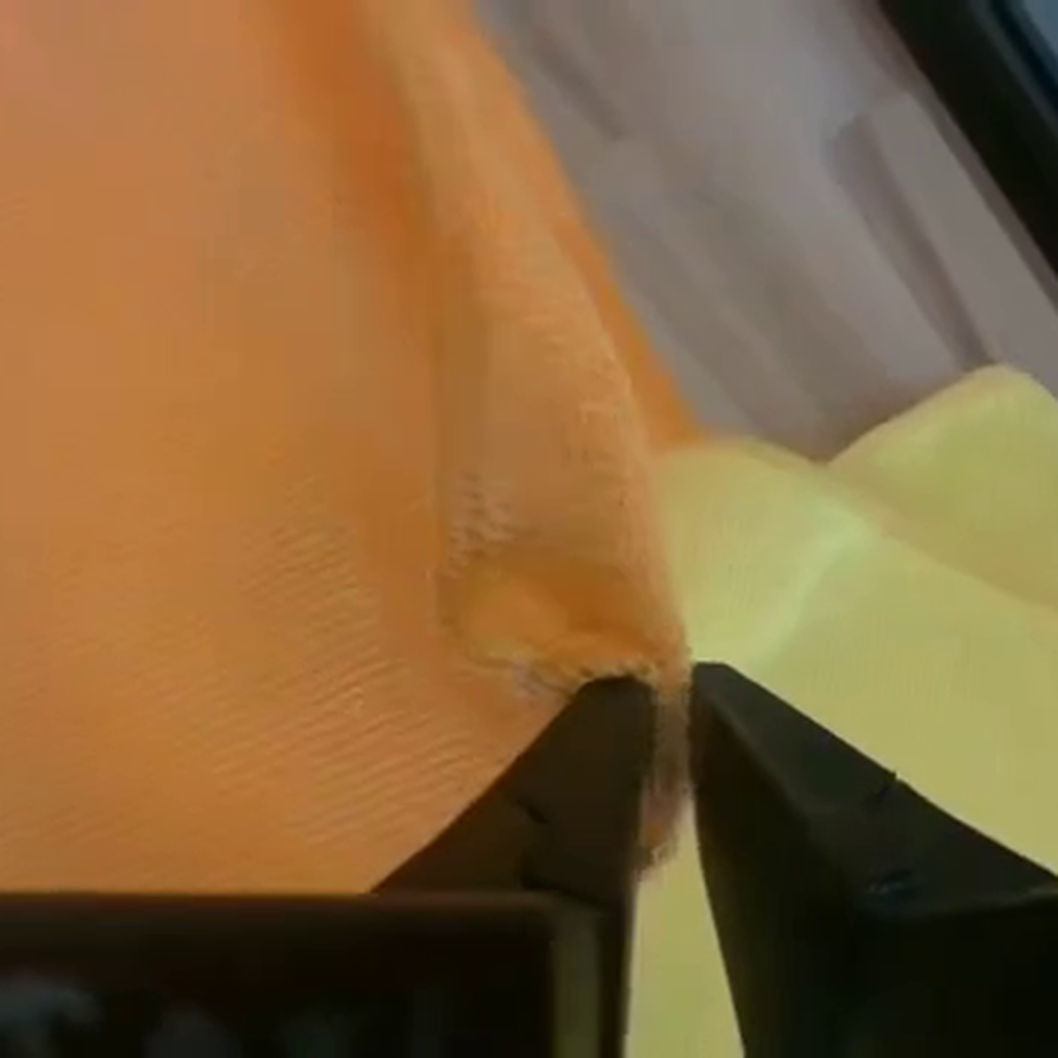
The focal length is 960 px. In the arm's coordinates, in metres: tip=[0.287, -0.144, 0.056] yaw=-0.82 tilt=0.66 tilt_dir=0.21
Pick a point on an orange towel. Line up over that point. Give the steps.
Orange towel: pixel (151, 407)
Where the gripper would land: (514, 704)
Error right in the picture ≈ -0.060 m
Error up in the picture ≈ 0.048 m
Picture right, in the arm's axes = (cos(yaw), sin(yaw)) = (cos(-0.82), sin(-0.82)) = (0.682, -0.731)
Picture up, in the arm's axes = (-sin(yaw), cos(yaw)) = (0.731, 0.682)
Move = error right × picture right + error up × picture up = -0.060 × (0.682, -0.731) + 0.048 × (0.731, 0.682) = (-0.006, 0.077) m
New position = tip + move = (0.287, -0.144) + (-0.006, 0.077) = (0.281, -0.067) m
Length of the move = √((-0.006)² + 0.077²) = 0.077 m
Already lined up (within 0.02 m)? 0.077 ≥ 0.02, so no
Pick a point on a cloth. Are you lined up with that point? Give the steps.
Cloth: pixel (903, 577)
Where the gripper would land: (514, 704)
Error right in the picture ≈ 0.092 m
Error up in the picture ≈ 0.028 m
Picture right, in the arm's axes = (cos(yaw), sin(yaw)) = (cos(-0.82), sin(-0.82)) = (0.682, -0.731)
Picture up, in the arm's axes = (-sin(yaw), cos(yaw)) = (0.731, 0.682)
Move = error right × picture right + error up × picture up = 0.092 × (0.682, -0.731) + 0.028 × (0.731, 0.682) = (0.083, -0.048) m
New position = tip + move = (0.287, -0.144) + (0.083, -0.048) = (0.370, -0.192) m
Length of the move = √(0.083² + (-0.048)²) = 0.096 m
Lined up (within 0.02 m)? 0.096 ≥ 0.02, so no
